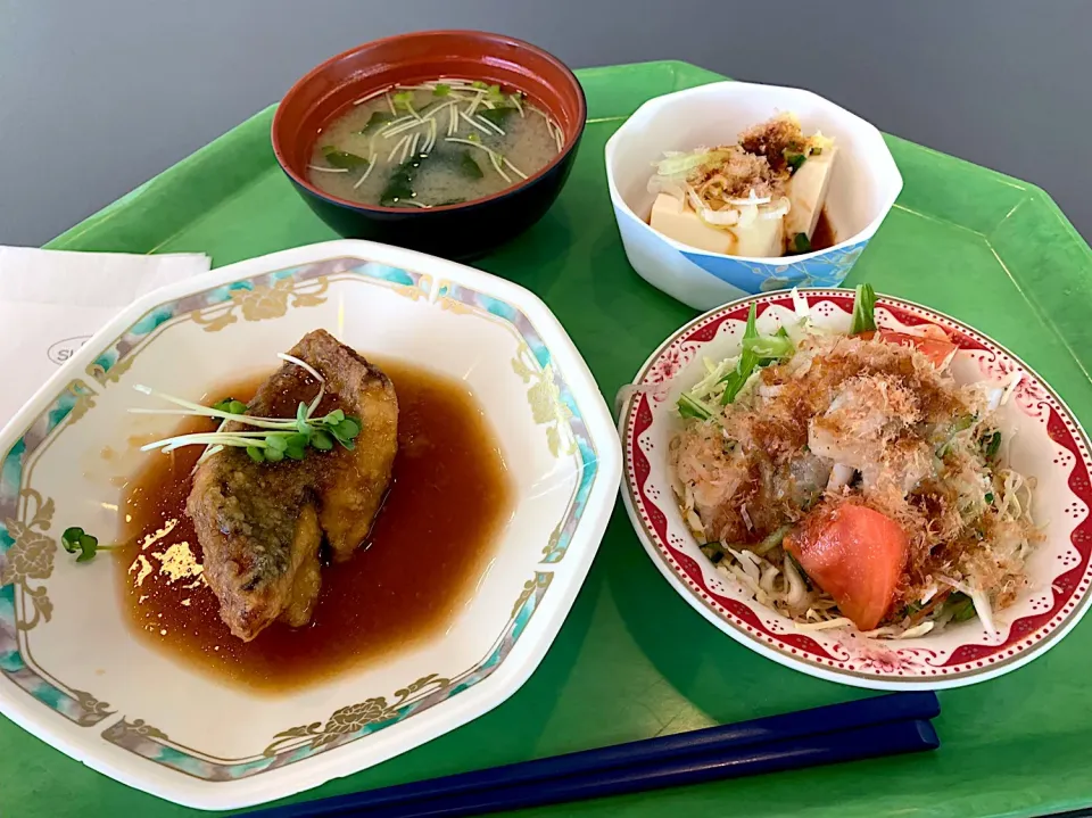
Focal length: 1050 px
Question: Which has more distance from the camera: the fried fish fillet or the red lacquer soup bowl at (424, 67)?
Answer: the red lacquer soup bowl

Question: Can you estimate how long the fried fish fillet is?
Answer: 0.094 m

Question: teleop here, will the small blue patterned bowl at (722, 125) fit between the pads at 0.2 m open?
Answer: yes

